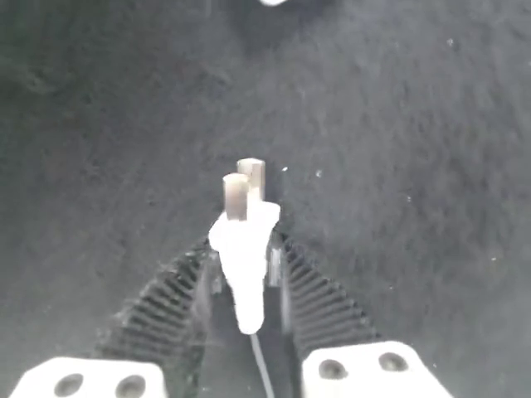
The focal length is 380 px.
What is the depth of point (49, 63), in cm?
9.8
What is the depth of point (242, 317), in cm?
11.7
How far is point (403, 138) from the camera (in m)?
0.11
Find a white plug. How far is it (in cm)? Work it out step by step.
Pixel: (241, 234)
Endpoints: (209, 240), (267, 249)
Span in the image = sqrt((267 - 209)^2 + (249 - 240)^2) = 59 px
Real span ≈ 1.7 cm
Distance from the camera = focal length * real span / span in the image = 380 * 1.7 / 59 = 10.9 cm
